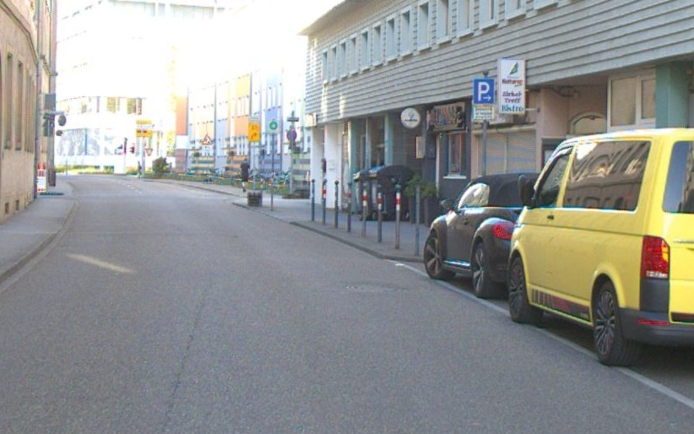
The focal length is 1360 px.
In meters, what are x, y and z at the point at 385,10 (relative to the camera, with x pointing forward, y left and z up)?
(38.75, -1.10, 5.63)

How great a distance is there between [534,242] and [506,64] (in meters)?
12.4

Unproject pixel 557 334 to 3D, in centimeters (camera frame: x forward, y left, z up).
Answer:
(1315, -203, -108)

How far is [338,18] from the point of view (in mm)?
46556

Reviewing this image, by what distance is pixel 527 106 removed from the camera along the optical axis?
26606 mm

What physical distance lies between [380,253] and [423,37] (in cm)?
1142

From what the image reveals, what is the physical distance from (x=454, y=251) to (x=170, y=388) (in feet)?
30.3

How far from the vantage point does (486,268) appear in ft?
54.2

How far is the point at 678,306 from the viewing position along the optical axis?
10.4 m

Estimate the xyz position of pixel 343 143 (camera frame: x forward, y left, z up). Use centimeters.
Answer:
(4918, 13, 255)

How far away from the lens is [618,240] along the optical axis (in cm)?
1107

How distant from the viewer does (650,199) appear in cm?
1062

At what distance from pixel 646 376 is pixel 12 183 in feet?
86.8

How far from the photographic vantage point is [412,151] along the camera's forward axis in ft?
121

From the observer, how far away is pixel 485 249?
1656 centimetres

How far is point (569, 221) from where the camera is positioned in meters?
12.5
